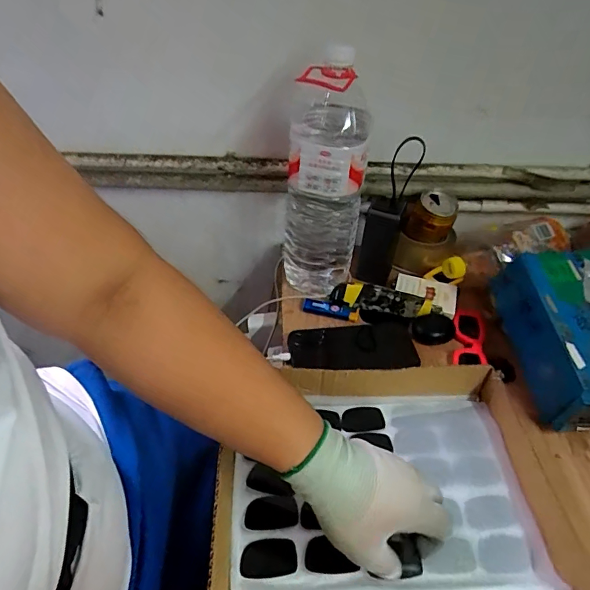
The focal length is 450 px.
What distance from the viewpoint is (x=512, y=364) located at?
611mm

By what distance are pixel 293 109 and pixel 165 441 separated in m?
0.427

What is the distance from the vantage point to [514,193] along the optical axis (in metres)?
0.726

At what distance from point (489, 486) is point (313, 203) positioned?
38.6cm

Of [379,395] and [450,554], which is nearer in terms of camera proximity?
[450,554]

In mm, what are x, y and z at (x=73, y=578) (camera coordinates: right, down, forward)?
(-143, 184, 290)

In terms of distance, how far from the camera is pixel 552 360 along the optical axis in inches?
20.16

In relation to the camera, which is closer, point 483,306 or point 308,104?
point 308,104

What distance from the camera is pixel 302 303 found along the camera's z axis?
66.4 centimetres

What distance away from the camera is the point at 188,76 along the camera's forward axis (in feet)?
1.920

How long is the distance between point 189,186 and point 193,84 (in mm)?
150

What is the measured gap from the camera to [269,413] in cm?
35.0

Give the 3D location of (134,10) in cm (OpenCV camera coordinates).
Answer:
(-19.5, -34.5, 54.3)

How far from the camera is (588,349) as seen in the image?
492mm

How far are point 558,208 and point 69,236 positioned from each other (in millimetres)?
767

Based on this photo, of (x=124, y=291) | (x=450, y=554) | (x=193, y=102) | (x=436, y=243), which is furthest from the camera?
(x=436, y=243)

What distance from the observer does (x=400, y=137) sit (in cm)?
68.4

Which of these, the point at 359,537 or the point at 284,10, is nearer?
the point at 359,537

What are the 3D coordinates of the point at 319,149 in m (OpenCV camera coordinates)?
(0.028, -0.170, 0.524)

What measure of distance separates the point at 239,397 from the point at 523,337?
0.393m

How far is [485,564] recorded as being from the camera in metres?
0.408

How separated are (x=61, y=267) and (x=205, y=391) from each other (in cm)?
14.0

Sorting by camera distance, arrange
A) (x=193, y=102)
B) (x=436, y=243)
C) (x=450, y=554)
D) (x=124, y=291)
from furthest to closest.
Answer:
(x=436, y=243)
(x=193, y=102)
(x=450, y=554)
(x=124, y=291)
